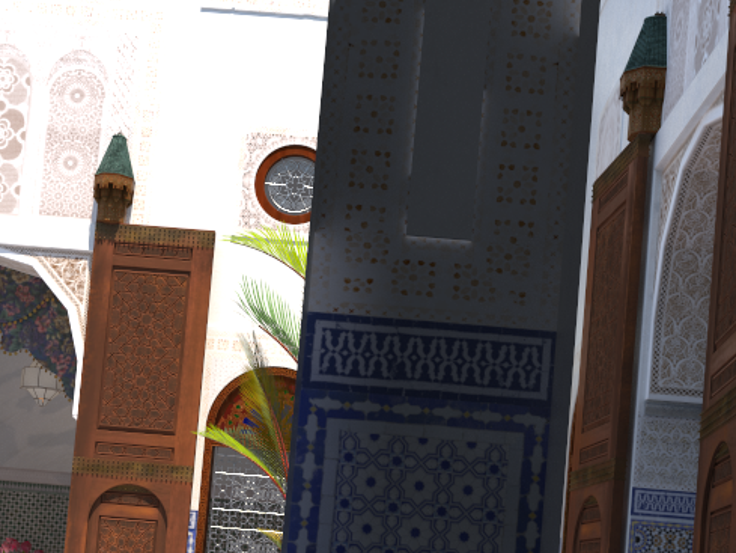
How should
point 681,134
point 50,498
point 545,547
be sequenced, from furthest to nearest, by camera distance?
1. point 50,498
2. point 681,134
3. point 545,547

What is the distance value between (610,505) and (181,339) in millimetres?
2547

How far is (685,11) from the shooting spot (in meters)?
4.60

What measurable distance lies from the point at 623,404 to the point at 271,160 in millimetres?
2634

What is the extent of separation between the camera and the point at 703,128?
13.8 feet

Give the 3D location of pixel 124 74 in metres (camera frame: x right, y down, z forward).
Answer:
(-1.19, -0.96, 6.66)

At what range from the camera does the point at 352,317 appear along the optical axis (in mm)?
1670

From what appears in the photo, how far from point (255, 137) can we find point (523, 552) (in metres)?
5.14

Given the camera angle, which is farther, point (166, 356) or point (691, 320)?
point (166, 356)

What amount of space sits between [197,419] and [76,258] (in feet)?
3.26

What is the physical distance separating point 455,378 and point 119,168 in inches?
197

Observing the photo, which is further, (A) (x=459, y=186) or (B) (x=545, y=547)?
(A) (x=459, y=186)

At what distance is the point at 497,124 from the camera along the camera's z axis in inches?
68.2

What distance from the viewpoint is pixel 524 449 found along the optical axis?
64.4 inches

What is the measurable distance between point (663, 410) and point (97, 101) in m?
3.39

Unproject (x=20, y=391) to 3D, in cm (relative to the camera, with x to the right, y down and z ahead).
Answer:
(-228, 74, 860)

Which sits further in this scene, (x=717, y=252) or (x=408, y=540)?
(x=717, y=252)

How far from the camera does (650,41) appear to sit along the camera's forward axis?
4851mm

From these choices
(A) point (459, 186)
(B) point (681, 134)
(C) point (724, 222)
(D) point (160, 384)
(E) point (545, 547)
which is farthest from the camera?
(D) point (160, 384)

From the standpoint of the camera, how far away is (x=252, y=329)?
6.38 metres

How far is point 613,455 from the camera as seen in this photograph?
14.8 feet

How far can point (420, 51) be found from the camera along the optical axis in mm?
1753

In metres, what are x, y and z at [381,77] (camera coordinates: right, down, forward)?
(0.02, -0.25, 1.74)
